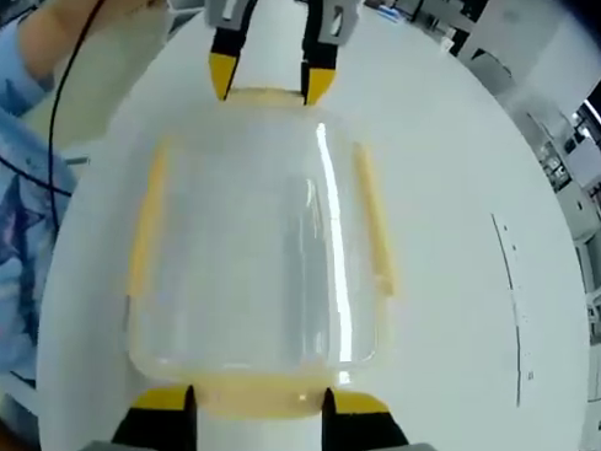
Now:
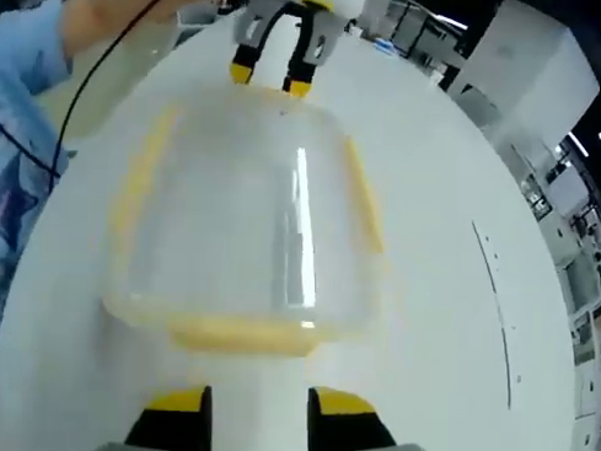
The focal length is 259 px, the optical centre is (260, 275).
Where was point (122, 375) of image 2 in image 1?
hidden
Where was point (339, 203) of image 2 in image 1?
[351, 220]
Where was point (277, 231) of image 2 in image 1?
[287, 263]
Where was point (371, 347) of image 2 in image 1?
[380, 370]
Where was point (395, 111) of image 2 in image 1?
[405, 94]
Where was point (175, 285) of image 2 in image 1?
[195, 329]
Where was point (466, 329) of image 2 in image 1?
[478, 339]
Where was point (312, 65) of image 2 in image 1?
moved
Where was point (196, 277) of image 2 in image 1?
[213, 319]
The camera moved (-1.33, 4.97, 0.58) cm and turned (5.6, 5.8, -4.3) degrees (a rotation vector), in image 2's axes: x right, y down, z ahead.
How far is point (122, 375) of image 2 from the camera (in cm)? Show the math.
In image 1: hidden, so can't triangulate
Depth ≈ 14.7 cm
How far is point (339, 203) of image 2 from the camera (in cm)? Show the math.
In image 1: (351, 220)
Lens distortion: small
Corrected for the turn = (351, 220) rotated by (-5.6, -5.8, 4.3) degrees = (324, 253)
Shift in y = 253 - 203 = 50 px
Pixels from centre = 253 - 275 = -22 px
Depth = (focal length × move down - pixels from centre × move ahead) / shift = (259 × 4.97 - (-22) × 0.58) / 50 = (1287.23 - (-12.76)) / 50 = 1299.99 / 50 = 26.0 cm
